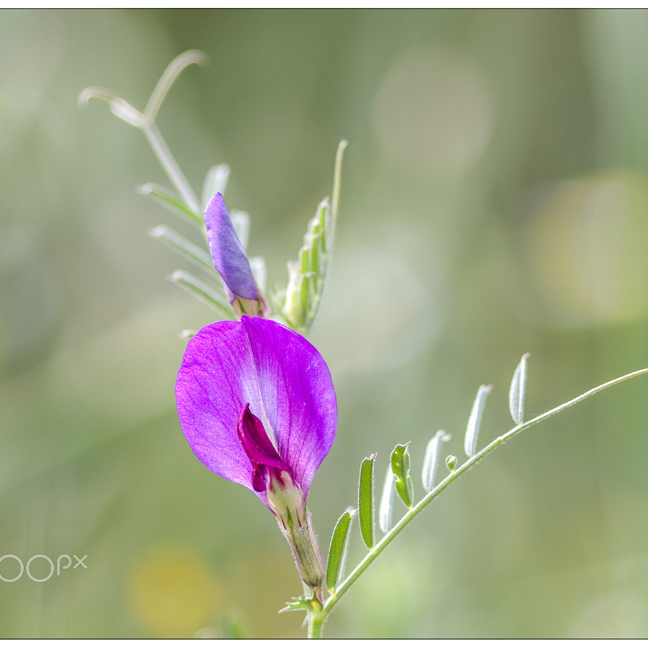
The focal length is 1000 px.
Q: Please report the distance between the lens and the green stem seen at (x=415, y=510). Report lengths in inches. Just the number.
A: 4.3
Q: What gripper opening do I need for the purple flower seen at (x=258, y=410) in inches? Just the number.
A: 0.7
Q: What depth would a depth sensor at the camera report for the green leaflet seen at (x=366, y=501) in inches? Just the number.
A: 4.4
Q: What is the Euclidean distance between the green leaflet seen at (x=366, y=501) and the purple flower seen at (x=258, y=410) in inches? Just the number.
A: 0.6
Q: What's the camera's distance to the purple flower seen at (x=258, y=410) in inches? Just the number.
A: 4.3
